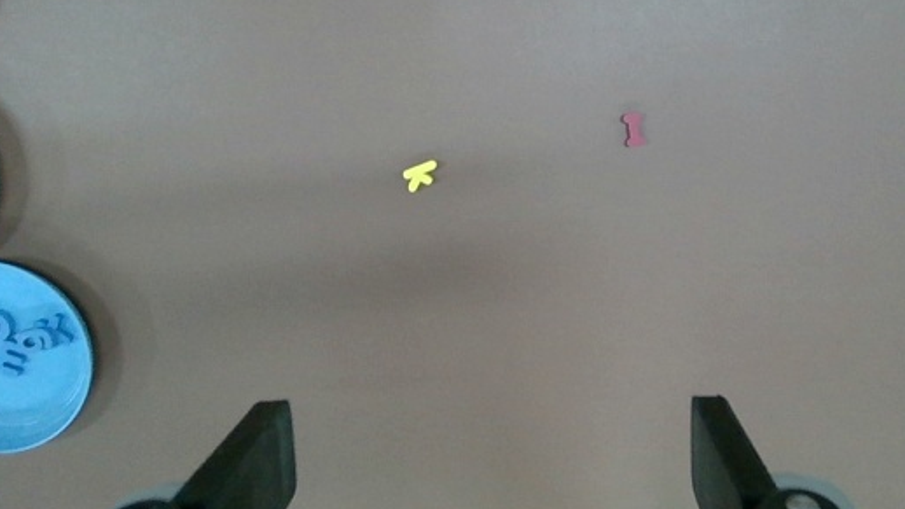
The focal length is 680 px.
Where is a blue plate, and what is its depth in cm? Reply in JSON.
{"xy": [28, 413], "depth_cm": 68.5}
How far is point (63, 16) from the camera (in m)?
0.64
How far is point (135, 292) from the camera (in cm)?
67.6
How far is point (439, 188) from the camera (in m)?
0.66
